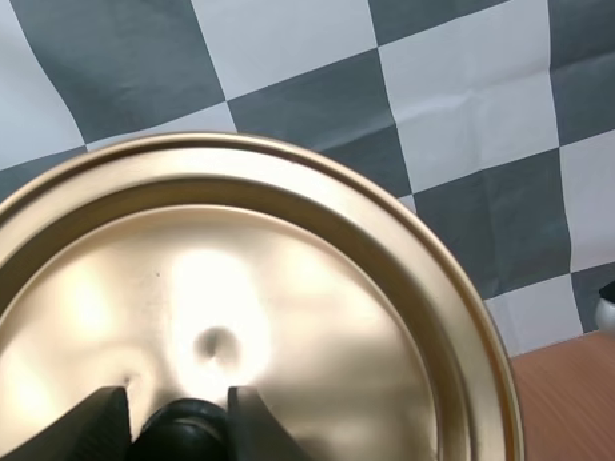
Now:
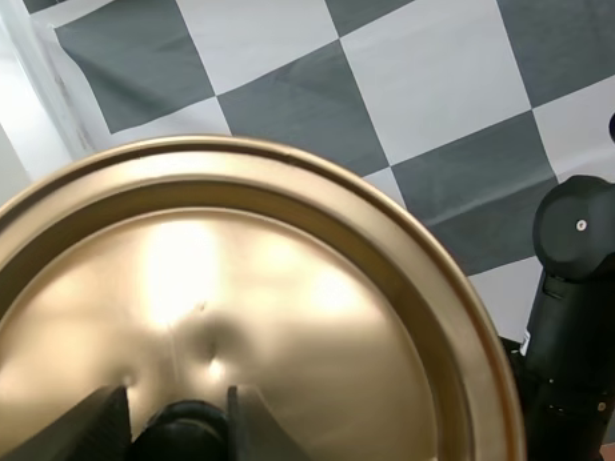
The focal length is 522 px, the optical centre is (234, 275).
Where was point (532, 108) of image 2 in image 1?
[378, 46]
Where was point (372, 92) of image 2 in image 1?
[207, 7]
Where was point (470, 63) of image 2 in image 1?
out of view
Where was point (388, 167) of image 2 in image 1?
[225, 101]
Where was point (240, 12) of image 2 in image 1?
out of view
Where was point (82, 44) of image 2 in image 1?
out of view
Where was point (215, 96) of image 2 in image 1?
out of view
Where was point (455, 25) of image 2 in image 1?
out of view
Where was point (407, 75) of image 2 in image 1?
out of view
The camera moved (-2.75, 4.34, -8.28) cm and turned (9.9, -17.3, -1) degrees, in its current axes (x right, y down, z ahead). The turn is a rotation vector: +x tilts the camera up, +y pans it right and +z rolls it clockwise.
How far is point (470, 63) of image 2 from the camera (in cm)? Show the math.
Match in image 1: out of view, so can't triangulate
Depth by eye ≈ 55.6 cm
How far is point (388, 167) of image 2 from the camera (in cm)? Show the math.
Match in image 1: (225, 101)
Lens distortion: small
Corrected for the turn = (225, 101) rotated by (-9.9, 17.3, 1) degrees = (386, 193)
Disparity in y = 193 - 167 = 26 px
Pixels from centre = 193 - 275 = -82 px
Depth = (focal length × move down - pixels from centre × move ahead) / disparity = (522 × 4.34 - (-82) × (-8.28)) / 26 = (2265.48 - 678.96) / 26 = 1586.52 / 26 = 61.0 cm
